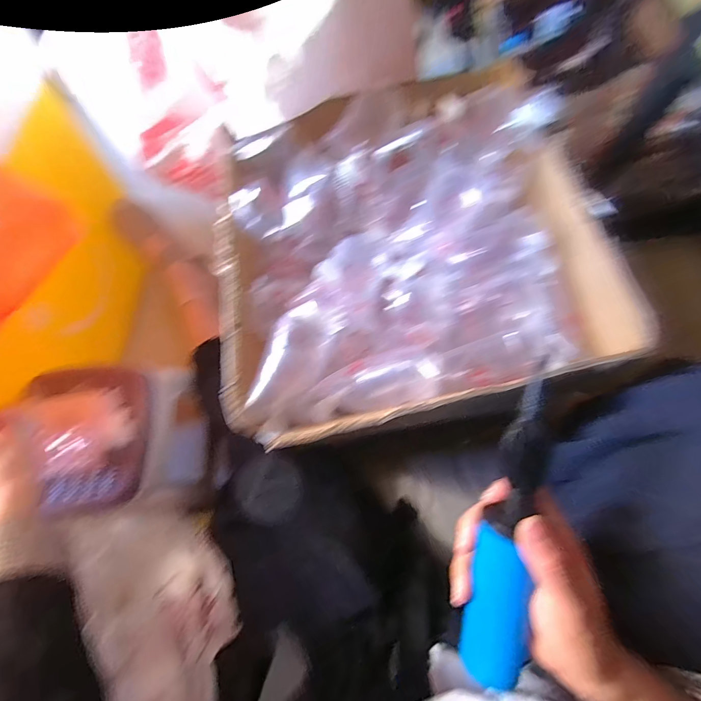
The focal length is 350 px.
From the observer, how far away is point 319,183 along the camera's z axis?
15.72 inches

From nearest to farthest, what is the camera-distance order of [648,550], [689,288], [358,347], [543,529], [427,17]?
[543,529]
[648,550]
[358,347]
[689,288]
[427,17]

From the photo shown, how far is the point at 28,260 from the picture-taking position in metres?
0.406

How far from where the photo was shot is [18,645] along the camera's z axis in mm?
267

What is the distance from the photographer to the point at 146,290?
777 millimetres

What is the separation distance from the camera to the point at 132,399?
532 millimetres

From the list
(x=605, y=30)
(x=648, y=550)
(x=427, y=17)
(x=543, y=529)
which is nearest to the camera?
(x=543, y=529)

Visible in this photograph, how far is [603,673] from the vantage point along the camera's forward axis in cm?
22.3

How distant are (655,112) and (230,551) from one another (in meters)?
0.966

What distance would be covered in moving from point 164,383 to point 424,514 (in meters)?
0.458

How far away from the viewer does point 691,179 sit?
0.570 metres

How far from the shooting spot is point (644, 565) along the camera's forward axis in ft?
0.955

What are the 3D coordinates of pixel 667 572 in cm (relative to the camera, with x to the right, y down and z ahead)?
(25.5, 17.9, 28.4)

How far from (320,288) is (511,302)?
0.732ft

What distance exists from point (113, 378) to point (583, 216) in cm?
63.9

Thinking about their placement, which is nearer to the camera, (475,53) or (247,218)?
(247,218)

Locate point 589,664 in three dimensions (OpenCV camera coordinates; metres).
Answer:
(0.150, 0.197, 0.222)

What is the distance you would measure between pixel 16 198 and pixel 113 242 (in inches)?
14.48

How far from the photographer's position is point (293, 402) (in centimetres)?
37.3

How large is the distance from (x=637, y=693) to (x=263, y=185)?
1.830 ft

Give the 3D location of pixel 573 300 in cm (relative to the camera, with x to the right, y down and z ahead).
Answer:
(25.8, -5.8, 40.9)

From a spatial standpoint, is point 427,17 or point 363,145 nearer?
point 363,145

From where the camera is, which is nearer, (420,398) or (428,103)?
(420,398)
